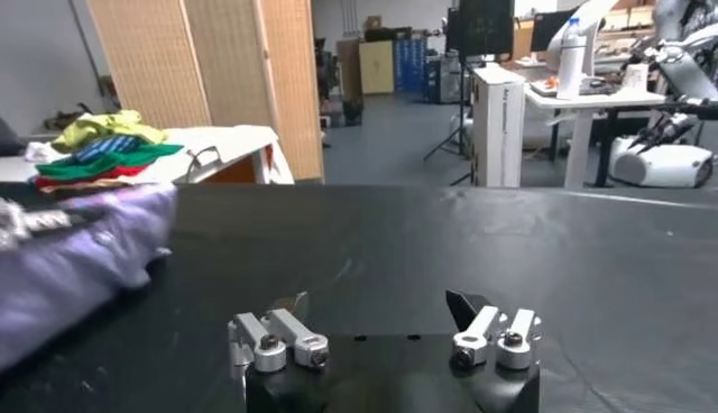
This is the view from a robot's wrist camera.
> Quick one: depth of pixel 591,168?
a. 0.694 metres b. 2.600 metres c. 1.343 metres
b
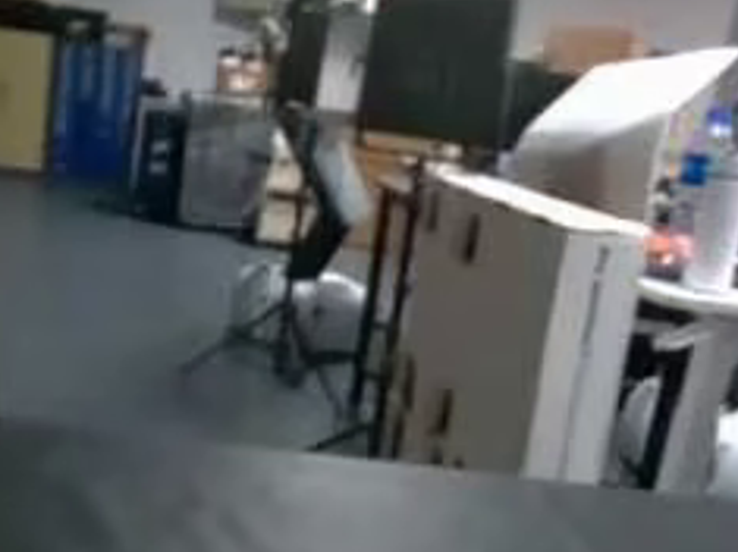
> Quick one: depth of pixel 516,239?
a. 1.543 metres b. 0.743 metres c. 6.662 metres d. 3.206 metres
a
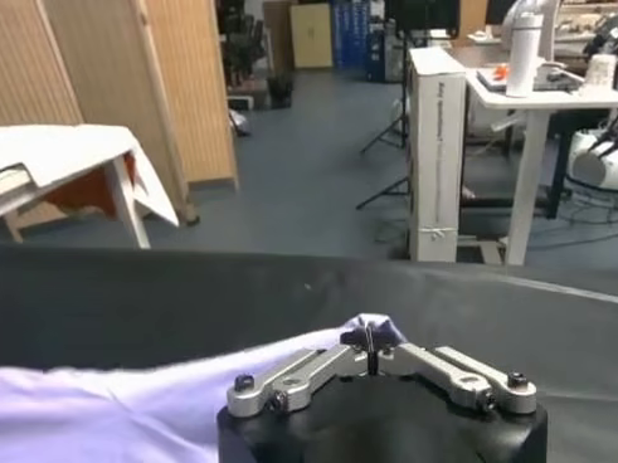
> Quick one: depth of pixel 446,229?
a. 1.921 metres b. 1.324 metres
b
